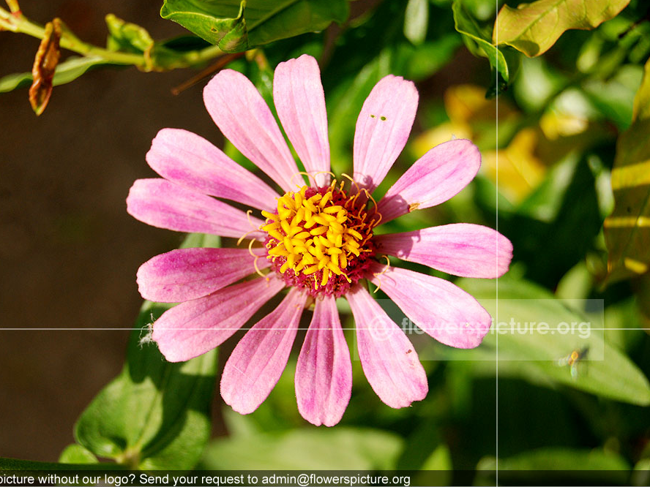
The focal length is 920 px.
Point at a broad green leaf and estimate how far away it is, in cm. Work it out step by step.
Pixel: (306, 450)
Edge pixels: (205, 454), (401, 447)
Apparent size = √((401 − 205)² + (454 − 447)²) = 196 px
True size ≈ 4.0 cm
Depth = focal length × true size / apparent size = 920 × 4.0 / 196 = 18.8 cm
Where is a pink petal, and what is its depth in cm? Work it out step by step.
Pixel: (187, 210)
Edge pixels: (128, 195), (263, 235)
Apparent size = √((263 − 128)² + (235 − 195)²) = 141 px
True size ≈ 2.1 cm
Depth = focal length × true size / apparent size = 920 × 2.1 / 141 = 13.7 cm
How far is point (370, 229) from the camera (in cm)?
13.8
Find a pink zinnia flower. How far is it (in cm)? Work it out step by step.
Pixel: (309, 245)
Edge pixels: (148, 160), (484, 333)
Apparent size = √((484 − 148)² + (333 − 160)²) = 378 px
True size ≈ 5.5 cm
Depth = focal length × true size / apparent size = 920 × 5.5 / 378 = 13.4 cm
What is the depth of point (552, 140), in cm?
19.3
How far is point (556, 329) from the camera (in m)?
0.14
